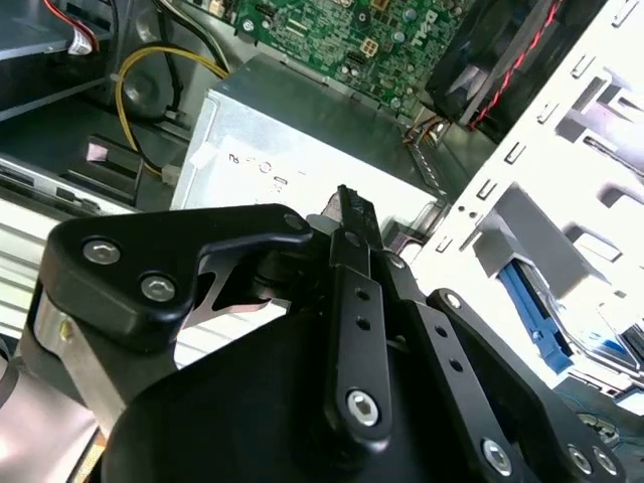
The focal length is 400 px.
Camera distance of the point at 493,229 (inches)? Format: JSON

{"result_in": 15.8}

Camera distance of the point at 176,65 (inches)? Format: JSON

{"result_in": 13.0}

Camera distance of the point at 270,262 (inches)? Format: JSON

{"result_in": 4.2}

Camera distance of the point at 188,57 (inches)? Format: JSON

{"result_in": 12.8}

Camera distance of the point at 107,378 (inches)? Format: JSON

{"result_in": 2.6}

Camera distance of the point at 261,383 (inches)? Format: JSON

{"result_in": 2.7}

